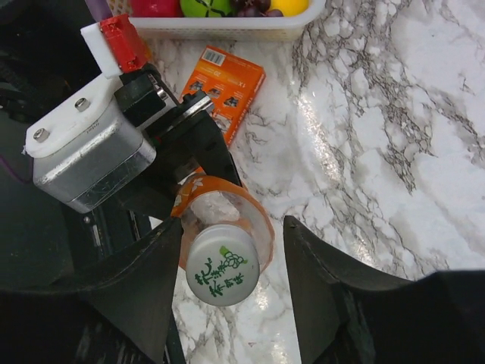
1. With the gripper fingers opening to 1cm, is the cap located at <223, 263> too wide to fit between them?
Yes.
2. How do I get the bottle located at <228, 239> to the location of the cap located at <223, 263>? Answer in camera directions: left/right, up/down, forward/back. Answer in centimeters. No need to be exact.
left 0, then down 1, then back 0
